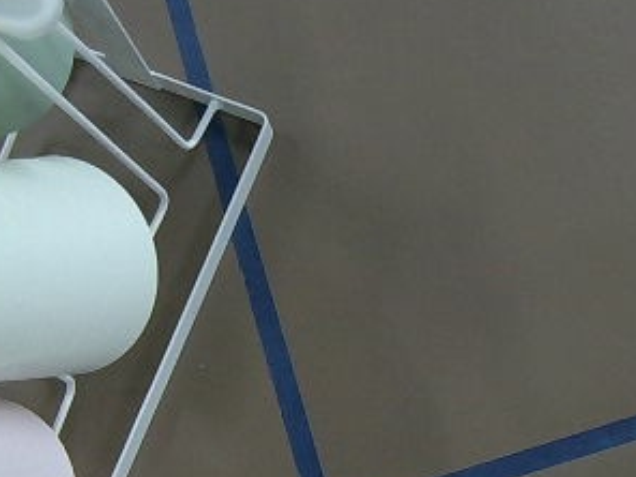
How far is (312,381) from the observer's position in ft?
1.385

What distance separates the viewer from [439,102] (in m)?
0.449

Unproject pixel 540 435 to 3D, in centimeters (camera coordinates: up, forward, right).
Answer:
(-8.1, 40.2, 9.2)

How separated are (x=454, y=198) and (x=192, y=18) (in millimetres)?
146

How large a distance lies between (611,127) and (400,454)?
171mm

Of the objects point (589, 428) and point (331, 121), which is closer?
point (589, 428)

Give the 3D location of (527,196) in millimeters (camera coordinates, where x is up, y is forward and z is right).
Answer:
(19, 432, 91)

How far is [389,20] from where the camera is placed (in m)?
0.464

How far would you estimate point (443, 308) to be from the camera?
42.3 cm

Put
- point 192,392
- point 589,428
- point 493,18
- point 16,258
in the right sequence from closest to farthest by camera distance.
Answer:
point 16,258 < point 589,428 < point 192,392 < point 493,18

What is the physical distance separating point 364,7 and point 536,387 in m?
0.190

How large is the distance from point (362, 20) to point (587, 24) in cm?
10.2

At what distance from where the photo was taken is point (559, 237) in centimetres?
42.5

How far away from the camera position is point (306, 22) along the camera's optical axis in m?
0.469

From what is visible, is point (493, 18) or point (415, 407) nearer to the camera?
point (415, 407)

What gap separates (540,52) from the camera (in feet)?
1.475

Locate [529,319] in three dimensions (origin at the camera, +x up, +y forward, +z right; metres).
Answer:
(-0.034, 0.417, 0.090)

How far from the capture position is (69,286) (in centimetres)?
31.2

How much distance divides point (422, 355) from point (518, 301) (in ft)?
0.155

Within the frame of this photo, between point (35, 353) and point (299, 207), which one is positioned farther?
point (299, 207)

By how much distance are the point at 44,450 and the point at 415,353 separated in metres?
0.158

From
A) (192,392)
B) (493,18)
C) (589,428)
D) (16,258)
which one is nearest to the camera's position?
(16,258)

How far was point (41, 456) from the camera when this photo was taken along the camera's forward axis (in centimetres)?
32.4
